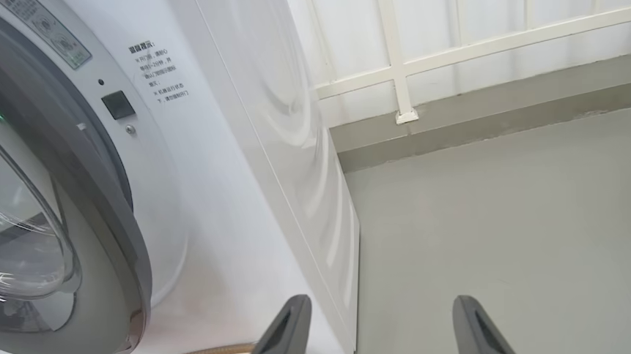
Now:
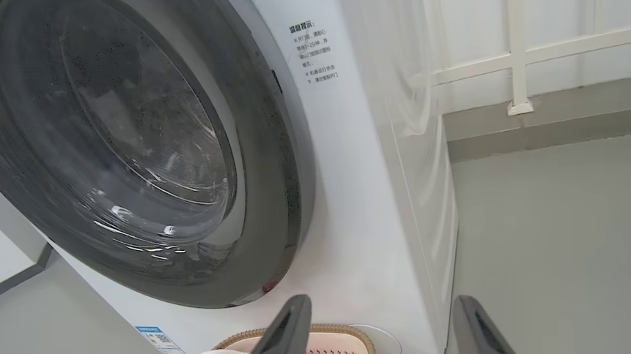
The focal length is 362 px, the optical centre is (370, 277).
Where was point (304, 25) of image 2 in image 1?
[144, 45]
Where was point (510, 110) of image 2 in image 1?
[398, 119]
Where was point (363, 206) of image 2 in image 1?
[241, 222]
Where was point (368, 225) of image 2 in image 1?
[251, 240]
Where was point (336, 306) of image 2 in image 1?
[237, 326]
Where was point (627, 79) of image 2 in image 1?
[497, 86]
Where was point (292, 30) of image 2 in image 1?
[132, 50]
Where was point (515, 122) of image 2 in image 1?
[403, 130]
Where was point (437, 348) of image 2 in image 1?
[345, 352]
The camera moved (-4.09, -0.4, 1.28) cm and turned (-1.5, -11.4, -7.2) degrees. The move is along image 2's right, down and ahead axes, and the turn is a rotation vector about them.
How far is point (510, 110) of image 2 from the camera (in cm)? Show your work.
In image 1: (398, 119)
Lens distortion: small
With the camera's turn undone = (398, 119) rotated by (1.5, 11.4, 7.2) degrees = (495, 110)
Disparity in x = 495 - 510 = -15 px
Pixels from centre = 495 - 370 = 125 px
Depth = (focal length * move right - pixels from centre * move ahead) / disparity = (362 * (-4.09) - 125 * 1.28) / (-15) = (-1480.58 - 160) / (-15) = -1640.58 / (-15) = 109.4 cm
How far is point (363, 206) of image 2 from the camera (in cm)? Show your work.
In image 1: (241, 222)
Lens distortion: small
With the camera's turn undone = (241, 222) rotated by (1.5, 11.4, 7.2) degrees = (325, 204)
Disparity in x = 325 - 363 = -38 px
Pixels from centre = 325 - 370 = -45 px
Depth = (focal length * move right - pixels from centre * move ahead) / disparity = (362 * (-4.09) - (-45) * 1.28) / (-38) = (-1480.58 - (-57.6)) / (-38) = -1422.98 / (-38) = 37.4 cm
